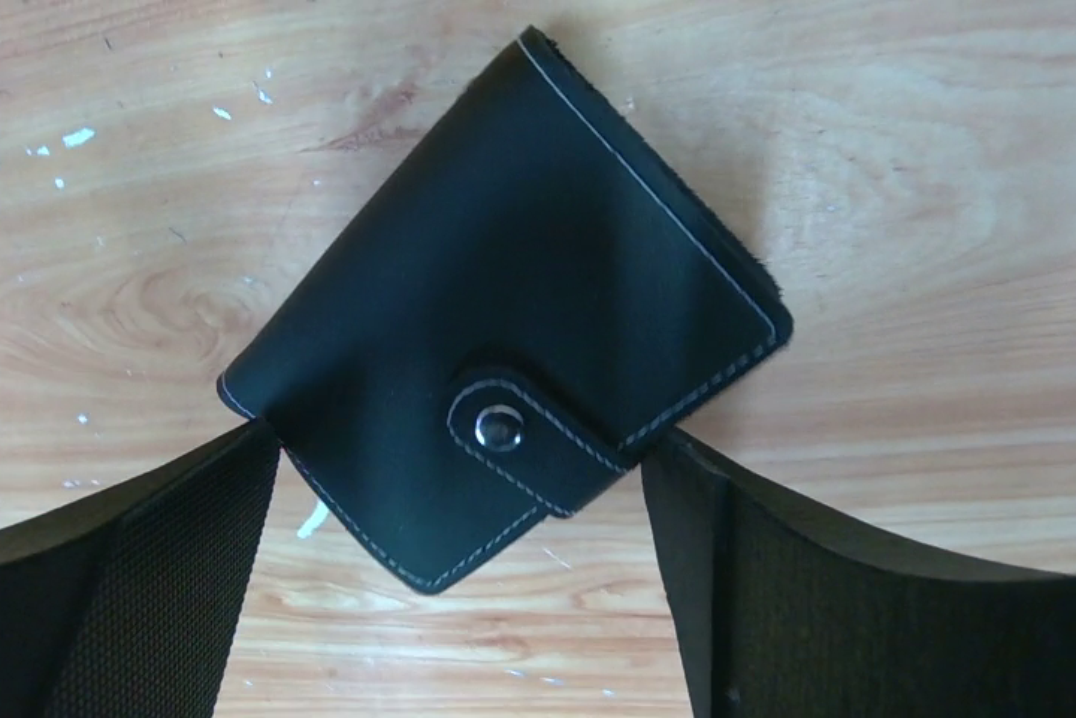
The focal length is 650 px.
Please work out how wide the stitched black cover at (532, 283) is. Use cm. 7 cm
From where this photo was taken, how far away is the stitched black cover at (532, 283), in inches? 5 in
